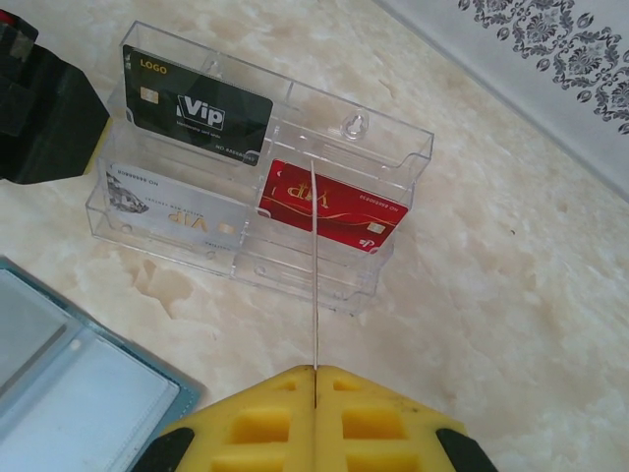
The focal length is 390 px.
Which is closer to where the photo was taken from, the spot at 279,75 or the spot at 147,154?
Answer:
spot at 147,154
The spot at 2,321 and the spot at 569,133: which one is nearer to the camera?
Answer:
spot at 2,321
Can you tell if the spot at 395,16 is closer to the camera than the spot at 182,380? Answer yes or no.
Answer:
No.
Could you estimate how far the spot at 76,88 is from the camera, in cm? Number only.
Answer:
17
